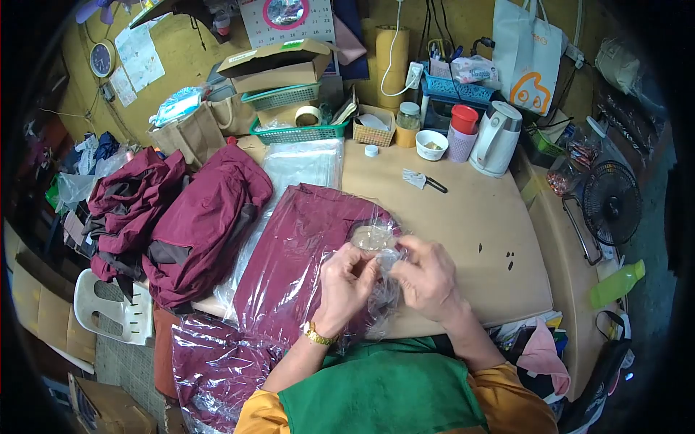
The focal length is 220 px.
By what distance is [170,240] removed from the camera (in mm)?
440

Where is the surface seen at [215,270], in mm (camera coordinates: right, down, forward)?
(-283, 110, 422)

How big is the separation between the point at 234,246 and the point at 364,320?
0.334m

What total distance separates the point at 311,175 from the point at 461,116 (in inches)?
17.95

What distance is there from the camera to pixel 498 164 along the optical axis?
53.8cm

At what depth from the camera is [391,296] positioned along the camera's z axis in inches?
13.45

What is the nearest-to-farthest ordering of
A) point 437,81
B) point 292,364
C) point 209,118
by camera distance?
point 292,364 → point 437,81 → point 209,118

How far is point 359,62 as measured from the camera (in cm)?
63.5

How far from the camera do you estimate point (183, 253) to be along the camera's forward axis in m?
0.433

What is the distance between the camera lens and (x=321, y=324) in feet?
0.959

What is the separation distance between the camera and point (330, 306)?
0.939 ft

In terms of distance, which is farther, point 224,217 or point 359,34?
point 359,34

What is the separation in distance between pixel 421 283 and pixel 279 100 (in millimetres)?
614

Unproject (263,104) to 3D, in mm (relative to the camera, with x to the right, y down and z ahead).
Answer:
(-250, -360, 588)

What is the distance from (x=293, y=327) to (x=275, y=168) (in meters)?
0.451

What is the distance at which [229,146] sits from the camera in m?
0.636

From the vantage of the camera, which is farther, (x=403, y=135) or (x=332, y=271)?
(x=403, y=135)

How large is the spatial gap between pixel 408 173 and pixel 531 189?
528 mm

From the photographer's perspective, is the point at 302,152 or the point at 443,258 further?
the point at 302,152

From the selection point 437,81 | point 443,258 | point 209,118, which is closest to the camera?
point 443,258

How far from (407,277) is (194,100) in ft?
2.729

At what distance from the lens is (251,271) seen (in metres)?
0.440

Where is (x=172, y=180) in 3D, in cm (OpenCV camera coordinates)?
(-50.7, -11.7, 50.3)
